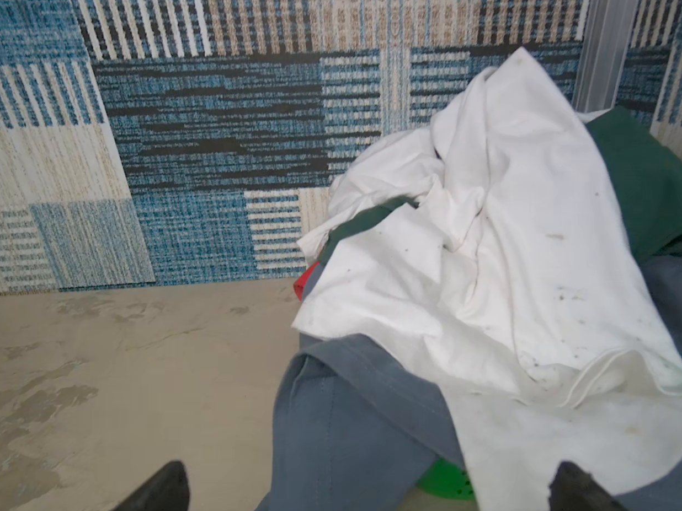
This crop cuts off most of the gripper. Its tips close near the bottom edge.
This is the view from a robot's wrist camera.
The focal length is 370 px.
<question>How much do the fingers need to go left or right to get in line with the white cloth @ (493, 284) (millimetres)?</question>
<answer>right 104</answer>
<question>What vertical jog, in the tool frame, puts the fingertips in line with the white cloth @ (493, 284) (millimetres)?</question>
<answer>down 55</answer>
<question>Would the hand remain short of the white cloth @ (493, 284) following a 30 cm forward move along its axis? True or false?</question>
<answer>False.</answer>
